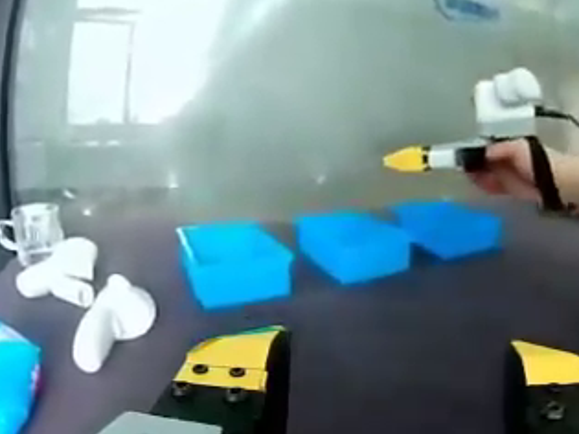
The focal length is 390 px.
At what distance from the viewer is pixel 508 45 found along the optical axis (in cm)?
88.5

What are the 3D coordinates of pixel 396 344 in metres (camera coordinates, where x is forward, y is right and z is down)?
(0.344, 0.094, 0.122)

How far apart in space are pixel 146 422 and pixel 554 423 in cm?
8.8

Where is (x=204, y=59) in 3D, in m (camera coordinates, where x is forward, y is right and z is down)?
(0.680, -0.171, -0.282)

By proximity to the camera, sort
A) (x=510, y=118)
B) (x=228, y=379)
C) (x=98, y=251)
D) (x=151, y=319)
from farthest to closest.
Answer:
(x=98, y=251), (x=151, y=319), (x=510, y=118), (x=228, y=379)

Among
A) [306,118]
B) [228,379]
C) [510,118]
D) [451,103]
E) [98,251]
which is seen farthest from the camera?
[451,103]

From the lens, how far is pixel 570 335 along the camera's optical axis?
0.304 meters

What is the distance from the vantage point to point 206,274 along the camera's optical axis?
41.1cm

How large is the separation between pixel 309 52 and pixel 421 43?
28.4 cm

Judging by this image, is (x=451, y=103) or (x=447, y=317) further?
(x=451, y=103)

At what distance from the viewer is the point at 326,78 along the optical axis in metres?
0.761

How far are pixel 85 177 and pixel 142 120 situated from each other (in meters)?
0.154

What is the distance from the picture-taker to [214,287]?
41.8 centimetres

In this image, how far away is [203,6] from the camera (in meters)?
0.650

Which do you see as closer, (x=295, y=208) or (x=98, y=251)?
(x=98, y=251)

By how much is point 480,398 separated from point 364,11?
763mm

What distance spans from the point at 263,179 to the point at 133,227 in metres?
0.279

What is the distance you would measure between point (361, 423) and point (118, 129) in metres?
0.629

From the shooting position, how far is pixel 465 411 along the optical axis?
242 mm

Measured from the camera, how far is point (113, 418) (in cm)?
24.4

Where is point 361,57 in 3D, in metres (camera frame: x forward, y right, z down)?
(0.771, 0.142, -0.337)

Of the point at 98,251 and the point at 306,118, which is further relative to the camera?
the point at 306,118

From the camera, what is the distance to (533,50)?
91.8 centimetres
